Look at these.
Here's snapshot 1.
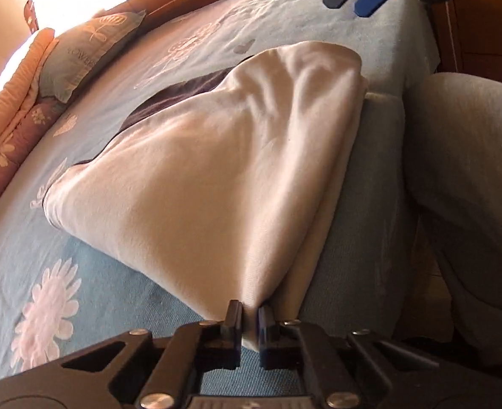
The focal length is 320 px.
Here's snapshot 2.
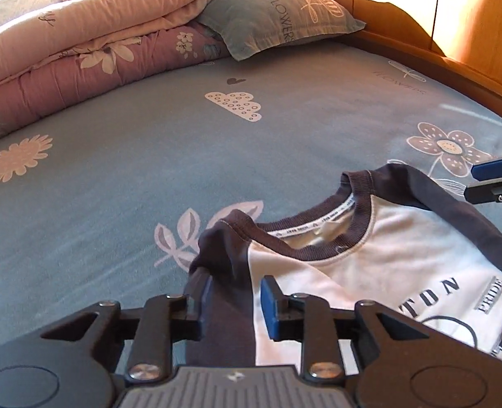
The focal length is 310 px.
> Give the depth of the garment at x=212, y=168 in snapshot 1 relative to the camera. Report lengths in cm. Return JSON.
{"answer_cm": 20.8}
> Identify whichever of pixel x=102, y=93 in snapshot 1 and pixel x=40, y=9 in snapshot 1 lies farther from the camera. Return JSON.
{"answer": "pixel x=40, y=9 in snapshot 1"}
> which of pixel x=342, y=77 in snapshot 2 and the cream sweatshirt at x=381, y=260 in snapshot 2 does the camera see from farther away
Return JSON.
{"answer": "pixel x=342, y=77 in snapshot 2"}
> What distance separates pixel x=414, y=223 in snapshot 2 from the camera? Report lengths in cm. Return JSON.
{"answer_cm": 28.4}
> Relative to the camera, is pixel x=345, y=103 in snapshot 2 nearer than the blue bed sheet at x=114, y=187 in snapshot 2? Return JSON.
{"answer": false}
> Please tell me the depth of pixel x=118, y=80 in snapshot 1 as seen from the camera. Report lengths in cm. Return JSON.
{"answer_cm": 70.5}
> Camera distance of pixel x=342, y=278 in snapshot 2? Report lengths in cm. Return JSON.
{"answer_cm": 24.6}
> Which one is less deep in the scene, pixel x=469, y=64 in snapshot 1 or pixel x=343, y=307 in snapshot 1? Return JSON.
{"answer": "pixel x=343, y=307 in snapshot 1"}
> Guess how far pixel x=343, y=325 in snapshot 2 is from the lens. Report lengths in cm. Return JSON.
{"answer_cm": 9.2}
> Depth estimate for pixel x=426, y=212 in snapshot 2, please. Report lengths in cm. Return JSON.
{"answer_cm": 29.2}
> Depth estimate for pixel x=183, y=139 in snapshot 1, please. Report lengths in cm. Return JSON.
{"answer_cm": 22.7}
